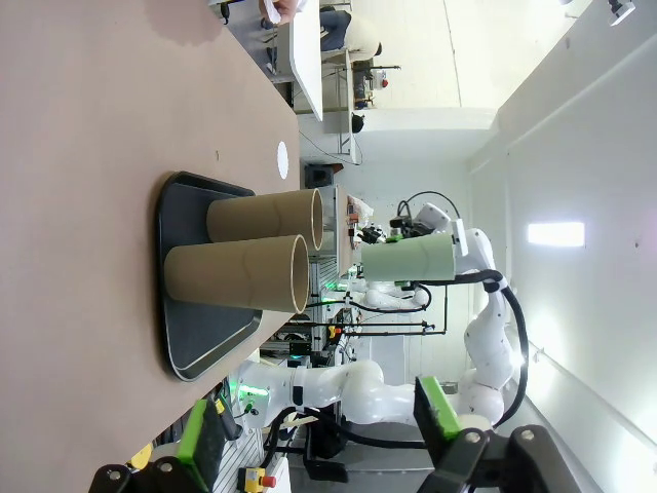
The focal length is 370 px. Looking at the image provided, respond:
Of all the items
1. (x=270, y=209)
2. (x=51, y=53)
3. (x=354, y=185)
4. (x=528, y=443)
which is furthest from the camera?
(x=354, y=185)

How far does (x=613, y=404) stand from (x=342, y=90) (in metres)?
3.82

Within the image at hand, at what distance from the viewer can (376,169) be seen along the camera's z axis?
183.09 inches

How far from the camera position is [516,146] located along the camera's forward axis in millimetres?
3432

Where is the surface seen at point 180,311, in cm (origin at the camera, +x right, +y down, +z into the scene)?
(-17.8, 7.2, 44.1)

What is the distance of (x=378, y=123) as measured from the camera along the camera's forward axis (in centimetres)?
381.1

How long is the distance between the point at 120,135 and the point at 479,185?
466.2 cm

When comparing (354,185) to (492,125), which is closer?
(492,125)

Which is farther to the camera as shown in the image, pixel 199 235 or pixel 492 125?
pixel 492 125

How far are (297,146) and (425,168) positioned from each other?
384.6 cm

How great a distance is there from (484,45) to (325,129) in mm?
2153

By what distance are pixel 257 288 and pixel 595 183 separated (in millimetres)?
2735

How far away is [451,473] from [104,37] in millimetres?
399

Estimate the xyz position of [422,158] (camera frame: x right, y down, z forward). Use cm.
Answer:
(128.5, -122.2, 454.5)

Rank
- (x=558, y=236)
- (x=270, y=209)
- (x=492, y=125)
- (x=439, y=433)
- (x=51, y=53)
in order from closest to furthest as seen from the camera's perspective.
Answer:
(x=439, y=433)
(x=51, y=53)
(x=270, y=209)
(x=558, y=236)
(x=492, y=125)

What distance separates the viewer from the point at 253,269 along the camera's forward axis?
1.217 ft

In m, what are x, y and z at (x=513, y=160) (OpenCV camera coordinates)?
(2.034, -0.992, 3.512)

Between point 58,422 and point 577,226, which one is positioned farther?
point 577,226

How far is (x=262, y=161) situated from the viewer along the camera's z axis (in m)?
0.78

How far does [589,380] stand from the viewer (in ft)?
6.72

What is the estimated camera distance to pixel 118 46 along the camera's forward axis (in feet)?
0.95

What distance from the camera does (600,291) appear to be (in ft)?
6.79

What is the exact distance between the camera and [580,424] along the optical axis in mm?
2035
